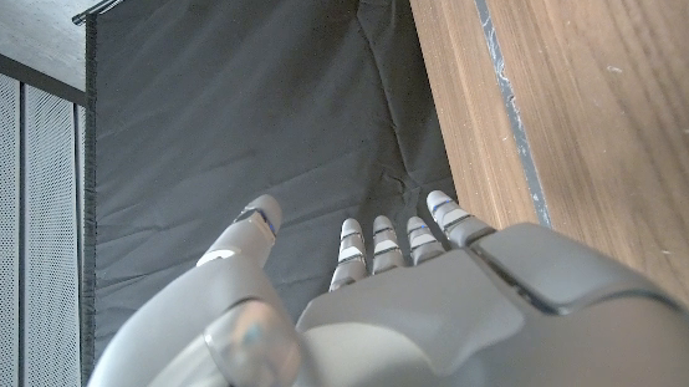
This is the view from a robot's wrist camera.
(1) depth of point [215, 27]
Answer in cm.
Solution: About 69.9 cm
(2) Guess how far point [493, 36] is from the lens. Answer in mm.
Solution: About 245 mm
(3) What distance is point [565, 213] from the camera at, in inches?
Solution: About 7.5 in
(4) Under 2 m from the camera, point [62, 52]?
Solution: Yes
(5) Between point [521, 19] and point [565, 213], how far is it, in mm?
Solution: About 129 mm
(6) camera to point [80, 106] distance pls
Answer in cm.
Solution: About 137.6 cm
